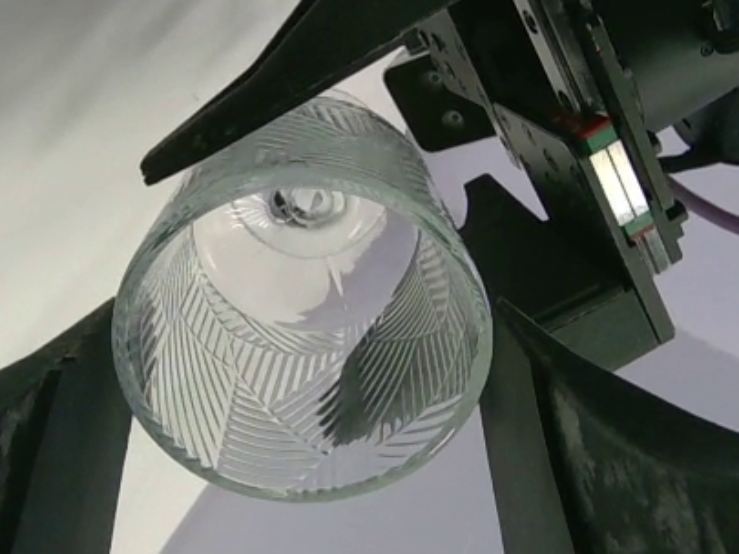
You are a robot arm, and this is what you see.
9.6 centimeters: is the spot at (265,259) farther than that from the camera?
yes

